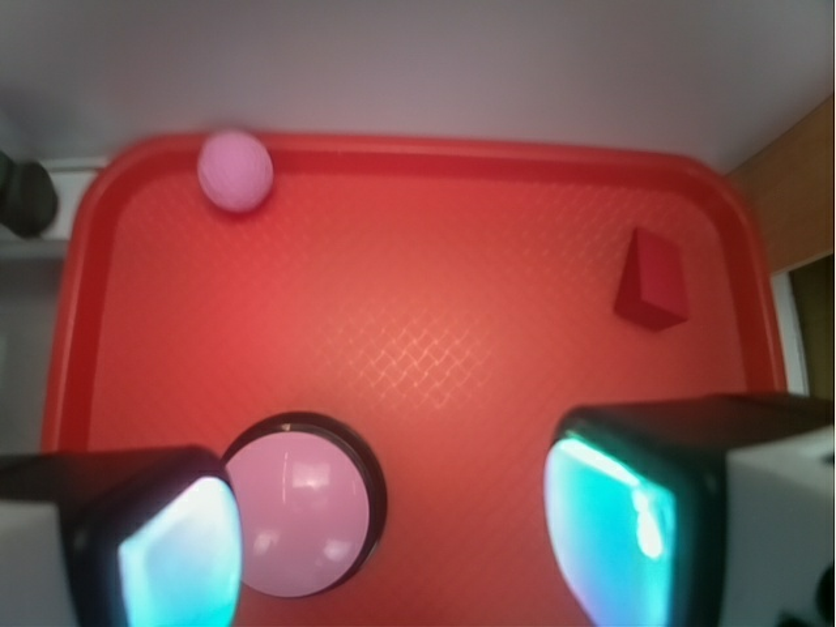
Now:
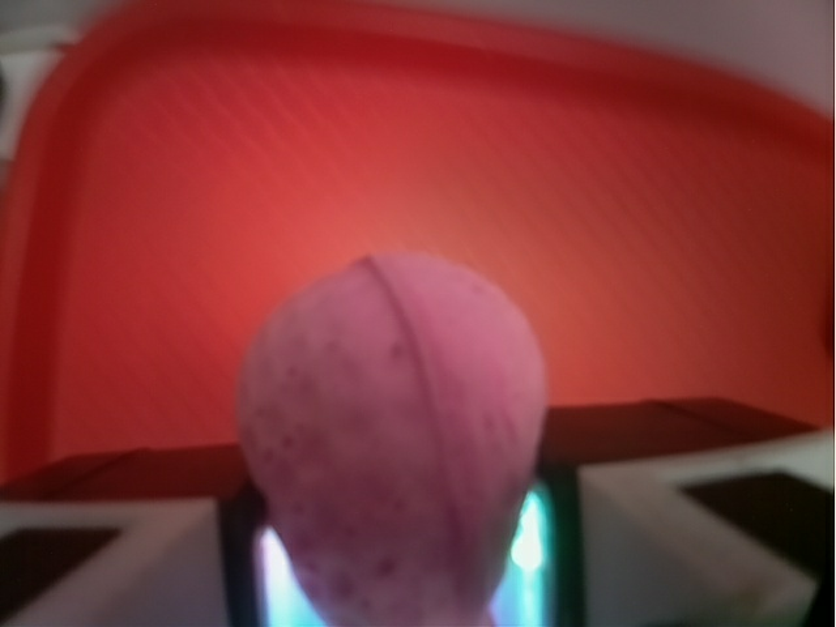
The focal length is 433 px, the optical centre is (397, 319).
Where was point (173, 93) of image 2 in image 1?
[168, 198]
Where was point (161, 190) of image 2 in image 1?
[159, 254]
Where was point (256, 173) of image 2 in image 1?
[218, 242]
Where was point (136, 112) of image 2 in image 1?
[145, 210]
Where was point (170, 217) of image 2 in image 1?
[164, 270]
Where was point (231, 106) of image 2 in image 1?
[204, 204]
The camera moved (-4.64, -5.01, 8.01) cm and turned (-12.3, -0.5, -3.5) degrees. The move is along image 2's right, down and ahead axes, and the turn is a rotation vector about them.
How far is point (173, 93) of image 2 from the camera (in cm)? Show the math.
In image 1: (168, 198)
Lens distortion: too large to triangulate
Depth by eye ≈ 14.7 cm
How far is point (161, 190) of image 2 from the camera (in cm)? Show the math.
In image 1: (159, 254)
Lens distortion: small
Without the rotation = (159, 254) rotated by (12.3, 0.5, 3.5) degrees = (157, 139)
Parallax in y = 139 - 190 = -51 px
Pixels from centre = 139 - 319 = -180 px
Depth = (focal length × move down - pixels from centre × move ahead) / parallax = (433 × (-5.01) - (-180) × 8.01) / (-51) = (-2169.33 - (-1441.8)) / (-51) = -727.53 / (-51) = 14.3 cm
